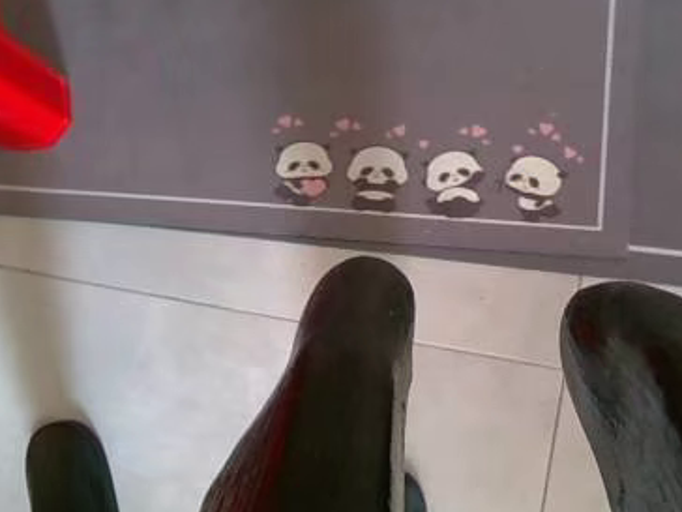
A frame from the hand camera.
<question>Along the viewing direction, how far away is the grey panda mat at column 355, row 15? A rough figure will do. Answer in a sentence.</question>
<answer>Its depth is about 67 cm.</answer>
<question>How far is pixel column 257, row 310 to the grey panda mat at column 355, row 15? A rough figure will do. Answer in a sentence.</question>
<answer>I'd say 27 cm.</answer>
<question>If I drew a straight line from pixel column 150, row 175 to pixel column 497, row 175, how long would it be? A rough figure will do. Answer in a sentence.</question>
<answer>It's about 31 cm.</answer>
